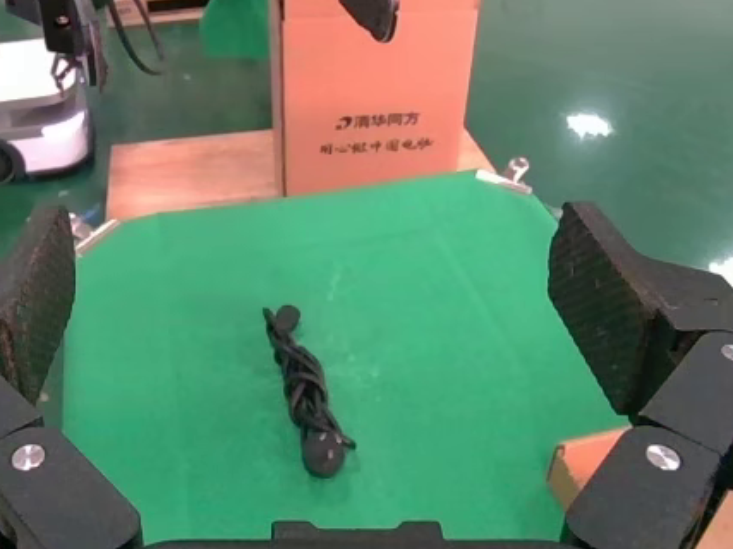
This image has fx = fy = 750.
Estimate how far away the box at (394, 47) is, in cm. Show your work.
Actual span ≈ 41.3 cm
Edges: (274, 52), (474, 44)
Span in the image = √((474 - 274)² + (52 - 44)²) = 200 px
Distance from the camera = focal length · actual span / span in the image = 750 · 41.3 / 200 = 154.9 cm
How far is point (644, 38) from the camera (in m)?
2.700
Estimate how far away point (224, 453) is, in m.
0.659
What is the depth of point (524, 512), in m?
0.609
